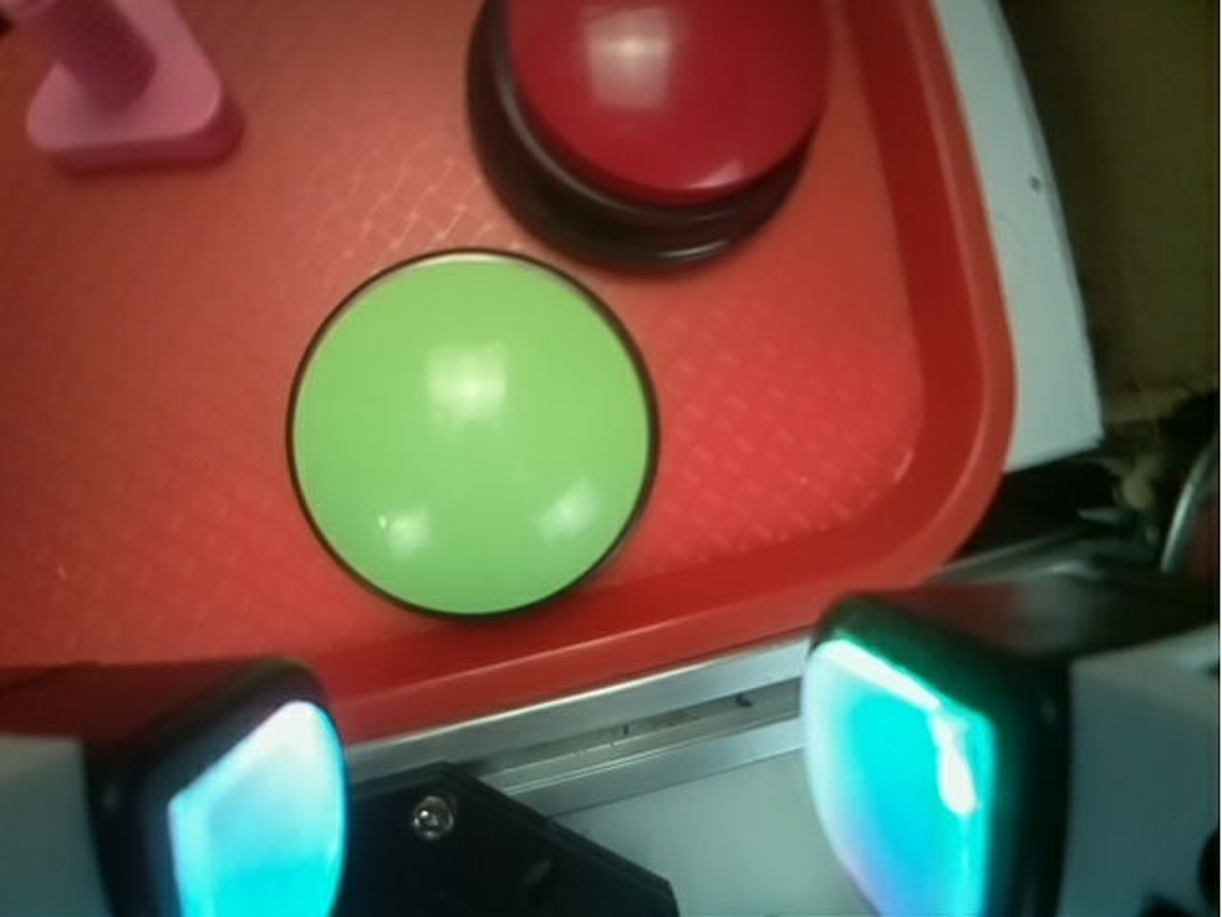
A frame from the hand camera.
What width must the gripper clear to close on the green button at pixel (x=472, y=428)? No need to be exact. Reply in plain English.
The width across the green button at pixel (x=472, y=428) works out to 72 millimeters.

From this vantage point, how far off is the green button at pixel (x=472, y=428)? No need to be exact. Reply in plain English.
The green button at pixel (x=472, y=428) is at a depth of 124 millimeters.

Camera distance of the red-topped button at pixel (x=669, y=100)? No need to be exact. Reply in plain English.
The camera is separated from the red-topped button at pixel (x=669, y=100) by 127 millimeters.

